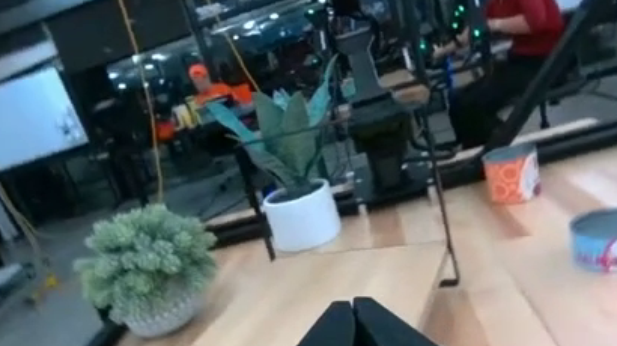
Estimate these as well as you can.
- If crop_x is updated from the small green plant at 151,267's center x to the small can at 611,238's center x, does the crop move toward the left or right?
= right
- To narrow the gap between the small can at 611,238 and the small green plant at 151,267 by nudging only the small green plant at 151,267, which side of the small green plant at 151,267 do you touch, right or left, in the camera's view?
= left
